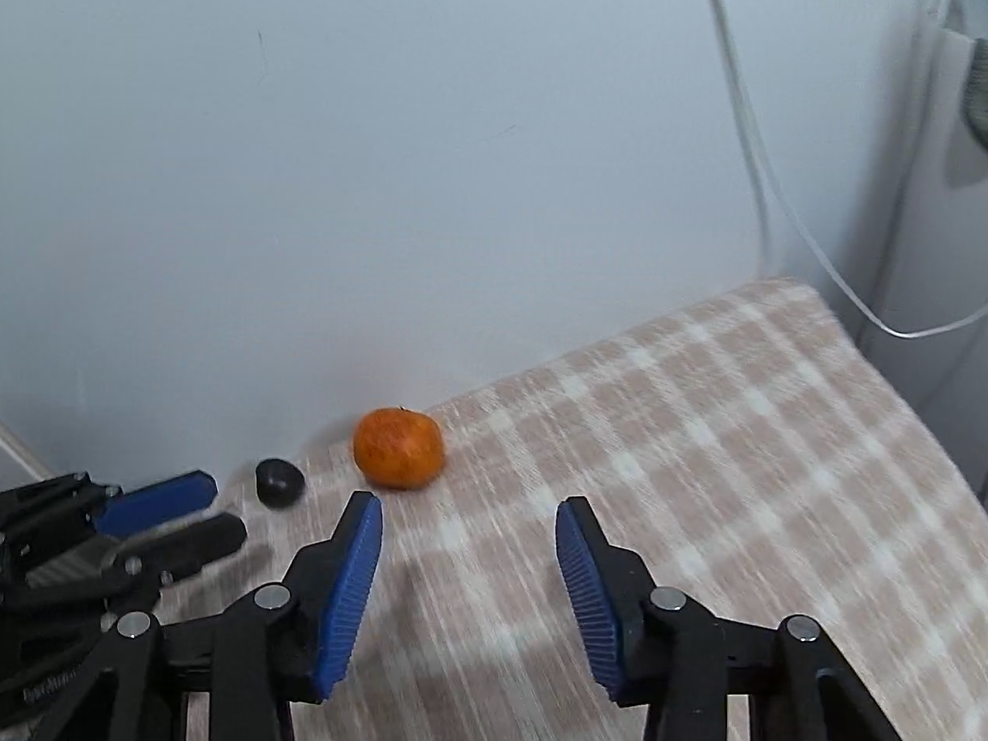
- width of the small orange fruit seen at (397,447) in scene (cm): 4
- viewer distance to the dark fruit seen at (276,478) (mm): 206
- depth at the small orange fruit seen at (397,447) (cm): 19
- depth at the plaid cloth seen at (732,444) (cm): 18
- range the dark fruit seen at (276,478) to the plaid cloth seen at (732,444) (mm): 206
